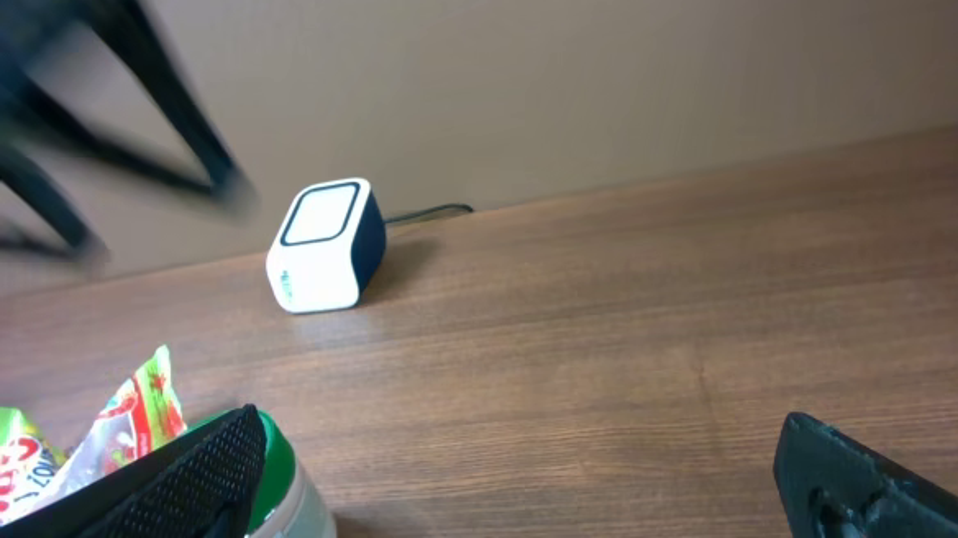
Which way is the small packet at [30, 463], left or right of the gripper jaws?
Left.
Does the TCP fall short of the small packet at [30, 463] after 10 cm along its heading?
Yes.
